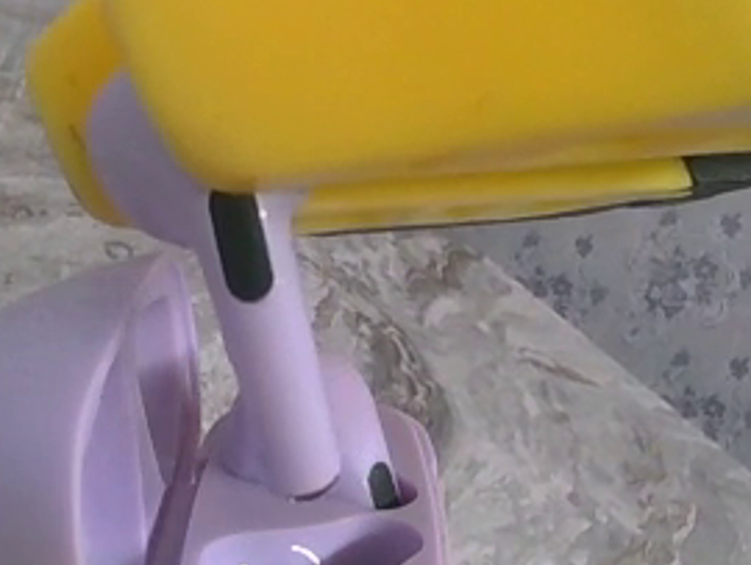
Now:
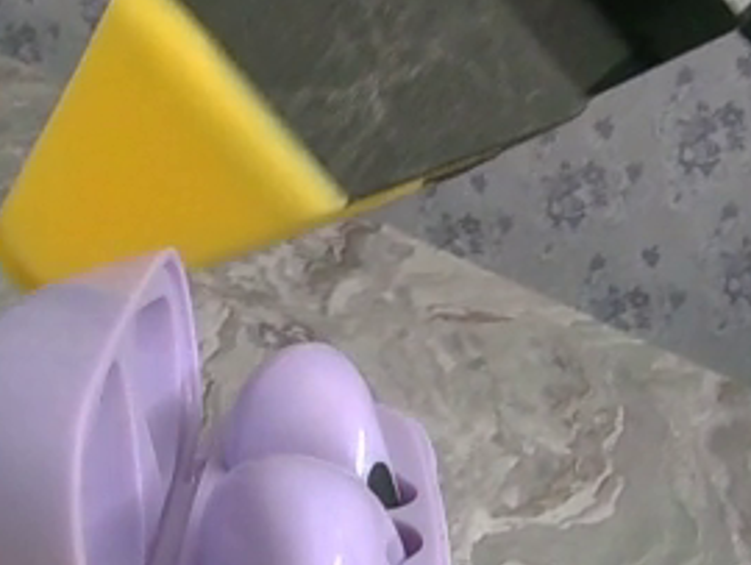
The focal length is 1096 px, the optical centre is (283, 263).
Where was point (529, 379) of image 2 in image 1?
[609, 449]
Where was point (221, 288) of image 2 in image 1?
[323, 265]
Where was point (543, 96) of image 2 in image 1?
moved
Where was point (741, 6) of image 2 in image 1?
moved
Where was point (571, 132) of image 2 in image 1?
[695, 217]
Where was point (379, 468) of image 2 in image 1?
on the gripper
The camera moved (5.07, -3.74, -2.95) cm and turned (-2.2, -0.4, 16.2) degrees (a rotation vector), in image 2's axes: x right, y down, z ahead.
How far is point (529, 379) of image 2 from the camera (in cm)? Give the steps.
In image 1: (609, 449)
Lens distortion: small
Corrected for the turn = (609, 449) rotated by (2.2, 0.4, -16.2) degrees = (649, 308)
Disparity in x = 649 - 529 = 120 px
Pixels from centre = 649 - 283 = 366 px
Depth = (focal length * move right - pixels from centre * move ahead) / disparity = (1096 * 5.07 - 366 * (-2.95)) / 120 = (5556.72 - (-1079.7)) / 120 = 6636.42 / 120 = 55.3 cm
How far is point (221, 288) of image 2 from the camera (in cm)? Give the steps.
In image 1: (323, 265)
Lens distortion: small
Corrected for the turn = (323, 265) rotated by (2.2, 0.4, -16.2) degrees = (324, 211)
Disparity in x = 324 - 221 = 103 px
Pixels from centre = 324 - 283 = 41 px
Depth = (focal length * move right - pixels from centre * move ahead) / disparity = (1096 * 5.07 - 41 * (-2.95)) / 103 = (5556.72 - (-120.95)) / 103 = 5677.67 / 103 = 55.1 cm
